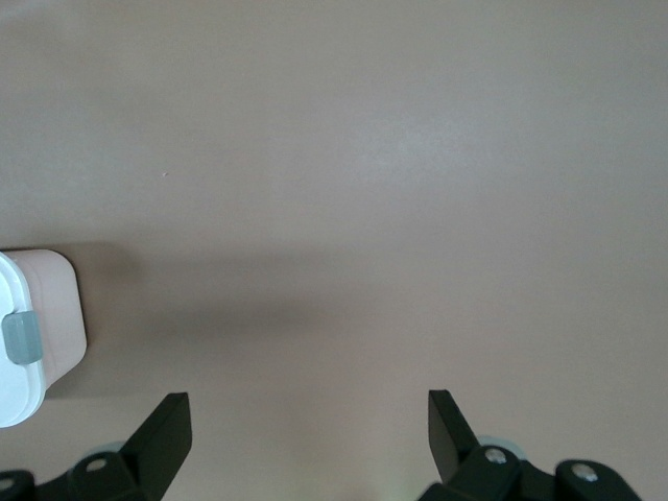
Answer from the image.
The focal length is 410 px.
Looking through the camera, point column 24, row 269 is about 0.515 m away.
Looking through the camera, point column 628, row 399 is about 0.636 m away.
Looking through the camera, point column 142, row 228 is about 0.621 m away.
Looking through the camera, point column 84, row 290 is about 0.641 m away.
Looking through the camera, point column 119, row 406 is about 0.670 m away.
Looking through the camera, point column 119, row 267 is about 0.632 m away.
